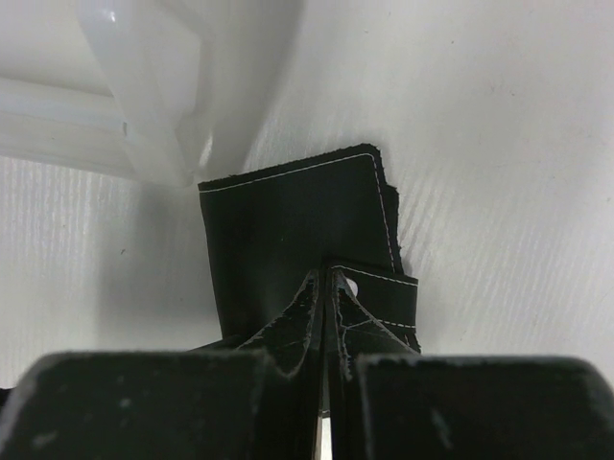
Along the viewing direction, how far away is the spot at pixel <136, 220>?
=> 17.5 cm
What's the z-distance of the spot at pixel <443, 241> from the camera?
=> 16.7 cm
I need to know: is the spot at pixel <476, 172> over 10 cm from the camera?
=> yes
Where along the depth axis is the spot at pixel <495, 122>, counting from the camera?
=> 15.5 cm
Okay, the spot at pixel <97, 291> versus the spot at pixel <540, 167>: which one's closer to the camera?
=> the spot at pixel <540, 167>
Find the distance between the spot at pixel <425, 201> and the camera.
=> 16.4 cm
